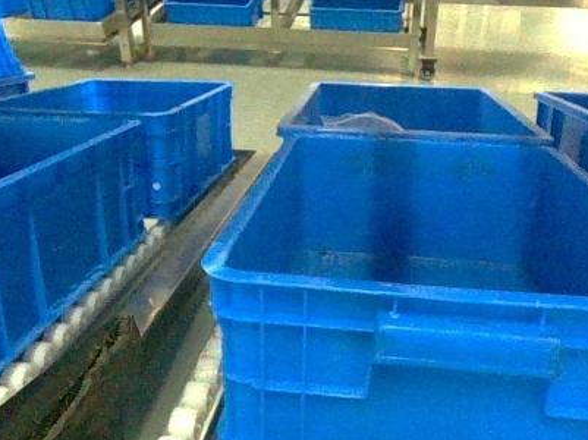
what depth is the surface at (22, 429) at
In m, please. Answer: 0.074 metres
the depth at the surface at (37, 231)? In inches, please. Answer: 22.5 inches
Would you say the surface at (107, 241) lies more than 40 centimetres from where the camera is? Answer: yep
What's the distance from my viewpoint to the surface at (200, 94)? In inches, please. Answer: 44.1 inches
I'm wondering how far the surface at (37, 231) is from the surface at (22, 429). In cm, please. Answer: 54.3 centimetres
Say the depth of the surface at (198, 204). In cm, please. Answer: 94.2 centimetres
